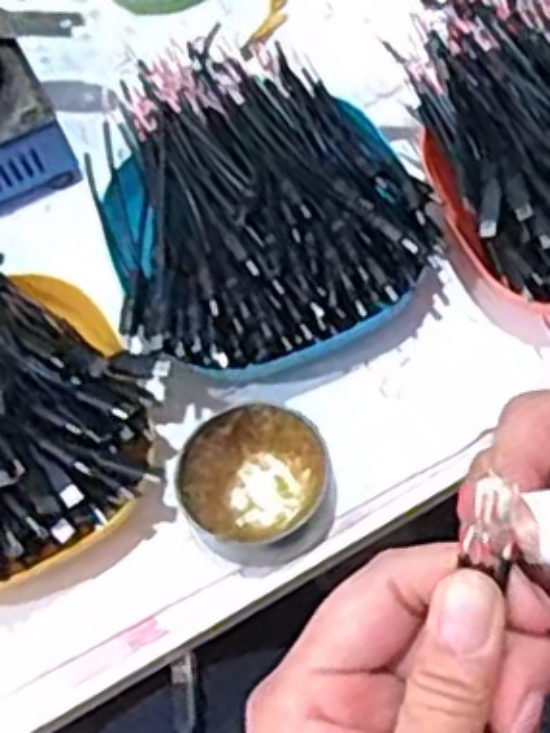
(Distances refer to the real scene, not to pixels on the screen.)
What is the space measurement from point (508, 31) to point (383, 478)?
0.216 meters

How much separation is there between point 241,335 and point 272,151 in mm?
98

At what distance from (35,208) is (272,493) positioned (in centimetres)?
20.0

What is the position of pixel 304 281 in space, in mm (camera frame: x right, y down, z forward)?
(14, -36, 480)

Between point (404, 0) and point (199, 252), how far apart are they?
209 mm

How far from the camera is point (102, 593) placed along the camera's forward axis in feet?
1.557

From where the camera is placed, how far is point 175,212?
502mm

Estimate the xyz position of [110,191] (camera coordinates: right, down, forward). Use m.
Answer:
(-0.074, -0.080, 0.536)

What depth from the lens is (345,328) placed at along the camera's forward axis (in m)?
0.491

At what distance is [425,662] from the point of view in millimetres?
257

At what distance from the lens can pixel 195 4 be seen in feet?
2.080

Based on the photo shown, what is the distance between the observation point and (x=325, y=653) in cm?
26.2

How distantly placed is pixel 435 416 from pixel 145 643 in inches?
6.16

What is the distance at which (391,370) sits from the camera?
0.504 metres

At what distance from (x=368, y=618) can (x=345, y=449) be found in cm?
22.3

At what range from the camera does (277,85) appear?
0.541 m

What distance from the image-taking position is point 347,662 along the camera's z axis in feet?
0.858

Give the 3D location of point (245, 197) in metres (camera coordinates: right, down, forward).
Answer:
(-0.012, -0.073, 0.498)
